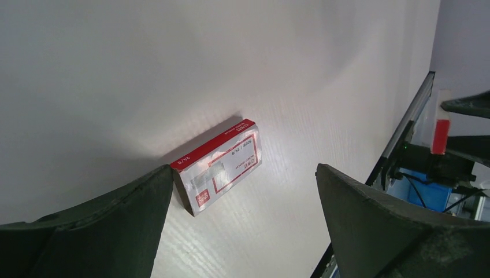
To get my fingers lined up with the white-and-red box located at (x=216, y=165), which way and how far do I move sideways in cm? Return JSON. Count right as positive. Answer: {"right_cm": -1.7}
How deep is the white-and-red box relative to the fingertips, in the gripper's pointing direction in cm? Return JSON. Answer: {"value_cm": 0.9}
